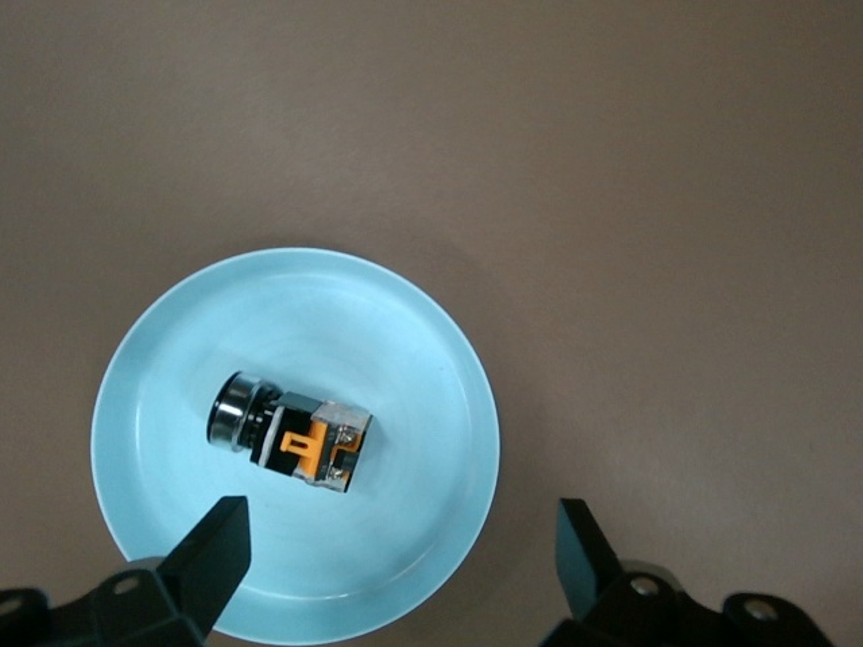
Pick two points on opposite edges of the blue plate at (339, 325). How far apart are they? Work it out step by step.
Real size ~ 18.5 cm
Edges: (139, 320), (456, 566)
Size in the image = sqrt((456 - 139)**2 + (566 - 320)**2) = 401 px
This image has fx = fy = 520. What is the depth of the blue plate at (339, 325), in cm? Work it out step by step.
Distance from the camera = focal length * real size / size in the image = 520 * 18.5 / 401 = 24.0 cm
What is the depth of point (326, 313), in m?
0.252
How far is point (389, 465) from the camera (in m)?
0.258
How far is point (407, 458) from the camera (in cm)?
25.8
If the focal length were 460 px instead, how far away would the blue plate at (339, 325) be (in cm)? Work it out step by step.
Distance from the camera = focal length * real size / size in the image = 460 * 18.5 / 401 = 21.2 cm
